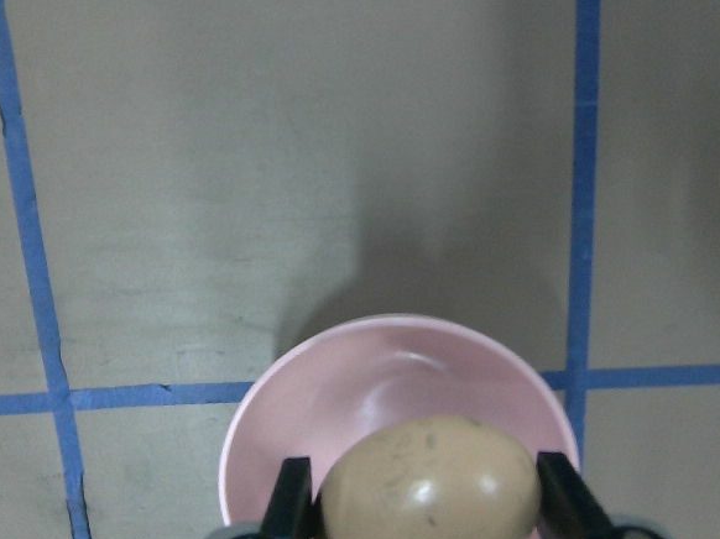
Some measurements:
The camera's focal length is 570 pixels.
pixel (245, 448) depth value (mm) ... 228
pixel (516, 343) depth estimate (mm) ... 256
pixel (280, 135) depth value (mm) ... 243
depth at pixel (236, 163) (mm) ... 246
distance from camera to pixel (447, 386) (mm) ... 250
pixel (6, 58) range from camera (mm) ... 242
